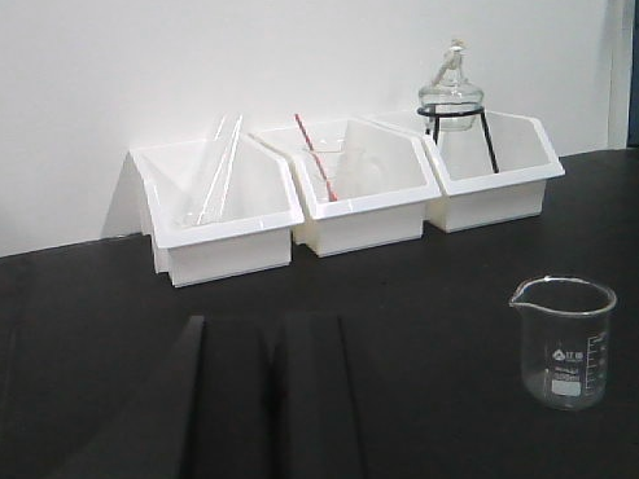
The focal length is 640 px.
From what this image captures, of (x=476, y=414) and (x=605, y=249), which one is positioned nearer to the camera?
(x=476, y=414)

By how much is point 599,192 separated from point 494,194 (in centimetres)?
19.6

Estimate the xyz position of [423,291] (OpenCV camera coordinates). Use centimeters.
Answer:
(9.6, 4.9, 61.4)

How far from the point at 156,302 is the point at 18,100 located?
31.5cm

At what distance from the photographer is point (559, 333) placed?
42.0cm

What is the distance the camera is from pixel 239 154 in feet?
2.629

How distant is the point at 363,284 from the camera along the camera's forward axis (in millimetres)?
636

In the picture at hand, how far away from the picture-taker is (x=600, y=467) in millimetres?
388

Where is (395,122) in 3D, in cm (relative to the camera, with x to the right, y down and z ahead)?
(10.8, -16.6, 90.5)

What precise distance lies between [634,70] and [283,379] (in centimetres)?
108.7

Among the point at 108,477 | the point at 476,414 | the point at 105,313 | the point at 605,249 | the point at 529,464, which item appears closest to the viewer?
the point at 108,477

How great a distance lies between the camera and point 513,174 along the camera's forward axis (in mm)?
741

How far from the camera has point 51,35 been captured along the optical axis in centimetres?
71.8

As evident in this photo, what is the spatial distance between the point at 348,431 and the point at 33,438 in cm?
41.9

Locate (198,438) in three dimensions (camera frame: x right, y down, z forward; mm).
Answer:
(-16, 26, 84)

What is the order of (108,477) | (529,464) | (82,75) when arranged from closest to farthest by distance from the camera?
(108,477) < (529,464) < (82,75)

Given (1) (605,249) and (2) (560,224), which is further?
(2) (560,224)

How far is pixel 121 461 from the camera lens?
0.244 ft

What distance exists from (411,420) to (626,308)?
0.241m

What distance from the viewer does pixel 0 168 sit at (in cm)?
74.3

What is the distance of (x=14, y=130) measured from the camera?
0.735 m

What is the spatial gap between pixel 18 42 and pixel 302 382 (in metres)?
0.747

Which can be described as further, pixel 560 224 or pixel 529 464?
pixel 560 224
